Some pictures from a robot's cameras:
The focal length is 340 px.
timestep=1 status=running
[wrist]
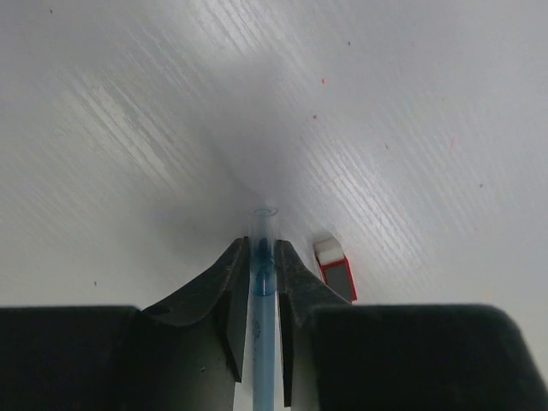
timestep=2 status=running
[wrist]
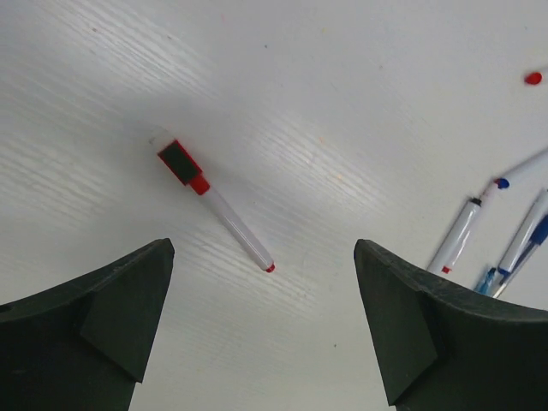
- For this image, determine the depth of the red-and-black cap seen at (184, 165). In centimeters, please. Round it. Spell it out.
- Eighteen centimetres.
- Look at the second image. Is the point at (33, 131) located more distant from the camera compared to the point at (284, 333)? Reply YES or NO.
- NO.
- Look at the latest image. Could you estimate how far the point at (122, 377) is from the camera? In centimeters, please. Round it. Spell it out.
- Ten centimetres.
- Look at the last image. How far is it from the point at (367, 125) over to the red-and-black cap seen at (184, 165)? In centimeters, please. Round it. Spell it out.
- Twelve centimetres.
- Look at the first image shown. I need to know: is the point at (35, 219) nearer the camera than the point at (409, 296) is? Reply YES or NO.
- YES.
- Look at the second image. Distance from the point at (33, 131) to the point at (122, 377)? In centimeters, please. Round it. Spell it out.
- Thirteen centimetres.
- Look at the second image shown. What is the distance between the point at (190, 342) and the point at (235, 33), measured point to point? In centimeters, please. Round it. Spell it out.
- Twenty centimetres.
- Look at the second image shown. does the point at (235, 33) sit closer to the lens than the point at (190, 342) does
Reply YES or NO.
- YES.
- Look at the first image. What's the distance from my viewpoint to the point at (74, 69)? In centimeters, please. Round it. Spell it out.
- Twelve centimetres.
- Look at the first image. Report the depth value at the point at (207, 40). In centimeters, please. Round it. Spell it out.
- Twelve centimetres.
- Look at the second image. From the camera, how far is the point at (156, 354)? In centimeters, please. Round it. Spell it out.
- Twenty-two centimetres.
